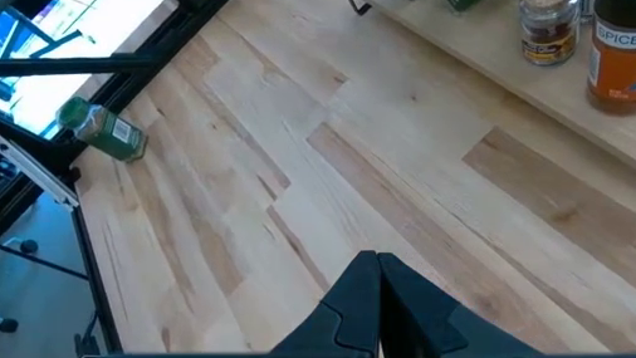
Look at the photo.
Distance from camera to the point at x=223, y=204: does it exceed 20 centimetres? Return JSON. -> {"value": true}
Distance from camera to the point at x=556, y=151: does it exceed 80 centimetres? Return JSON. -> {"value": false}
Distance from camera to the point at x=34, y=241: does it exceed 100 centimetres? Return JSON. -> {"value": true}
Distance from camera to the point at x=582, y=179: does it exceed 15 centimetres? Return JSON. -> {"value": true}
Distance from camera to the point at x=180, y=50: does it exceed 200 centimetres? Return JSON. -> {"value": false}
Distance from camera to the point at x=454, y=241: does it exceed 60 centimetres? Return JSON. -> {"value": false}
